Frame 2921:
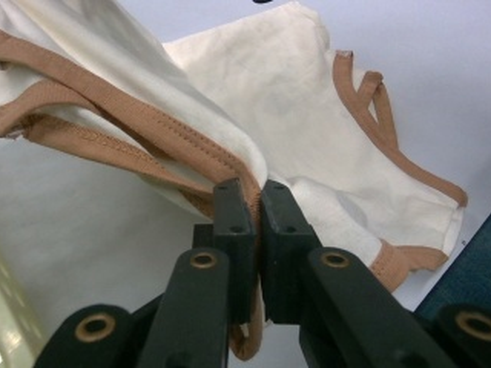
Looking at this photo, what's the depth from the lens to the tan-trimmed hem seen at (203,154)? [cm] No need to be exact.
12 cm.
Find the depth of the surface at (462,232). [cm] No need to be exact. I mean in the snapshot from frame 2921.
22 cm.
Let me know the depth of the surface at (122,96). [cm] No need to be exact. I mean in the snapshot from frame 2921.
11 cm.
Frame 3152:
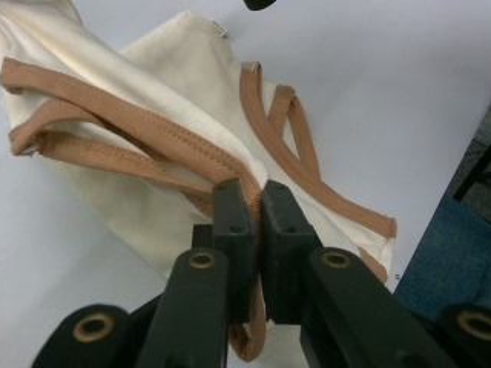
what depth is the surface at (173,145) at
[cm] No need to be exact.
12 cm.
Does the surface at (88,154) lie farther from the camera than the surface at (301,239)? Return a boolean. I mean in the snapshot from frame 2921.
True
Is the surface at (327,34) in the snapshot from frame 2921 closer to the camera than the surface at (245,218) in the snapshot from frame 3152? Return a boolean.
False
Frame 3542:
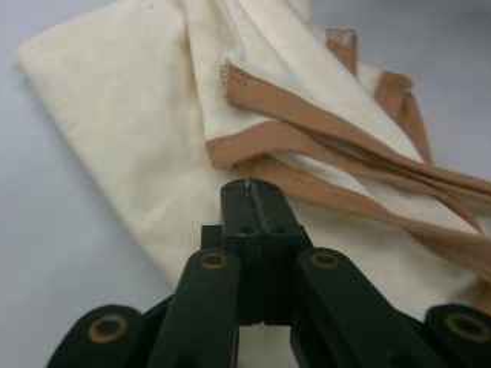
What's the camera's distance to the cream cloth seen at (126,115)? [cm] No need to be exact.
11 cm.
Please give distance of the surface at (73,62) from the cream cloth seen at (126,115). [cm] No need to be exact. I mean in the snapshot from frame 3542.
5 cm.
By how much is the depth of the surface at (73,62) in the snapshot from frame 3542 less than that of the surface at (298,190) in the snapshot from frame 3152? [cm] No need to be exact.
7 cm.
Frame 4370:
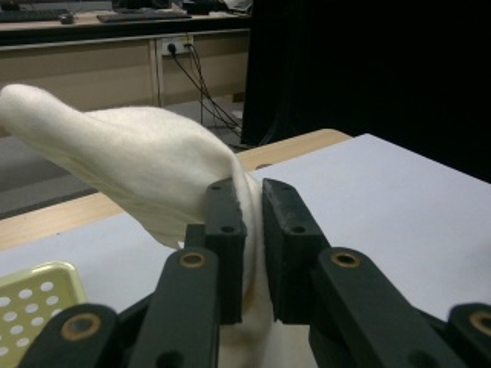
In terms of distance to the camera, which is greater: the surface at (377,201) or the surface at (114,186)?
The surface at (377,201).
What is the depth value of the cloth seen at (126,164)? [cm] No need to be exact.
10 cm.
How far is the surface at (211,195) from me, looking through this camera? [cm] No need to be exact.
10 cm.
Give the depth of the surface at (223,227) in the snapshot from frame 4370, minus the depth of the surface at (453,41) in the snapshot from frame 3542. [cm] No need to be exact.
-10 cm.
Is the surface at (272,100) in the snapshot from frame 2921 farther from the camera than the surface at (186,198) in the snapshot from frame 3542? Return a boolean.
True
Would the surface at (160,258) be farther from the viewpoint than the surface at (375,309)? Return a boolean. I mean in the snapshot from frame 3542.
True
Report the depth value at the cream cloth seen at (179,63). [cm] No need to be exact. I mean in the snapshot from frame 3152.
23 cm.
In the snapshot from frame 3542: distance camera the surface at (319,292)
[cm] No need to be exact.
6 cm.
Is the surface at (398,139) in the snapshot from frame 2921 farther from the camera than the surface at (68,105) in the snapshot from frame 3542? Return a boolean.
True
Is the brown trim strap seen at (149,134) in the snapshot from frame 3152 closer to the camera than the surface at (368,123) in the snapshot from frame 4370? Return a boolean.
True
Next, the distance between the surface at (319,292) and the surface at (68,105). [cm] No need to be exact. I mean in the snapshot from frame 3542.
10 cm.
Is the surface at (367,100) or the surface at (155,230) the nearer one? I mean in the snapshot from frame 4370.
The surface at (155,230).
